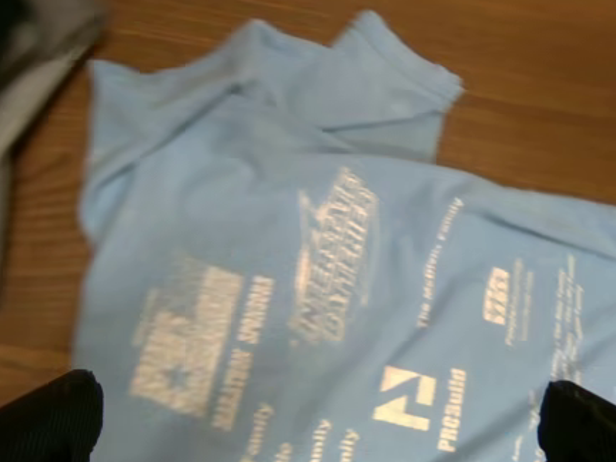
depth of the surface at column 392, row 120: 35.2 cm.
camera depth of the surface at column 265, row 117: 33.2 cm.
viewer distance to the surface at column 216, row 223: 31.2 cm.
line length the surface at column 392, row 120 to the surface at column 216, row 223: 15.4 cm.
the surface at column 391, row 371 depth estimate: 31.9 cm.
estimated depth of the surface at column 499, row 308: 34.4 cm.
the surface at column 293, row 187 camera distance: 32.7 cm.
